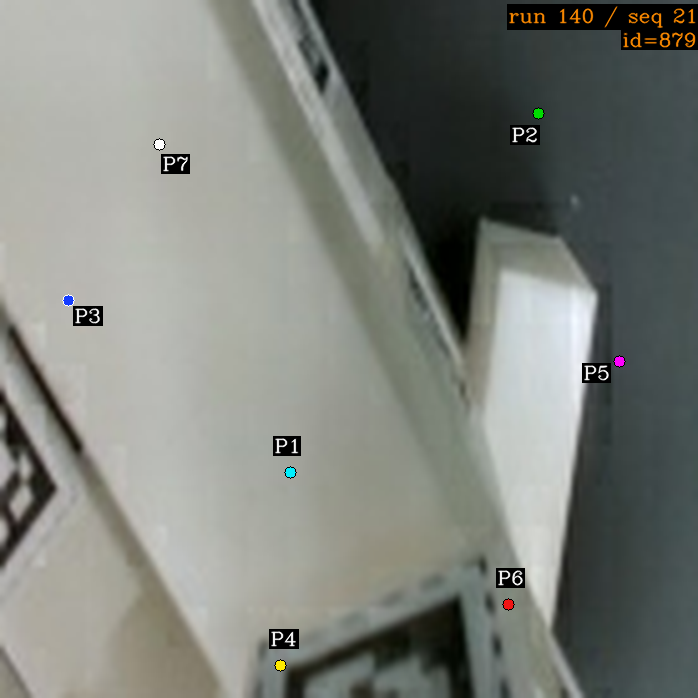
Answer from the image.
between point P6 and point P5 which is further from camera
Point P5
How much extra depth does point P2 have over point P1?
Approximately 95 mm
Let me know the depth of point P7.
Approximately 87 mm
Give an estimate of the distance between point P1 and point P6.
Approximately 27 mm
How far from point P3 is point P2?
Approximately 127 mm
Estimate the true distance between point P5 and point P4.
Approximately 135 mm
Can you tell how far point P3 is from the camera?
Approximately 89 mm
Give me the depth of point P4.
Approximately 87 mm
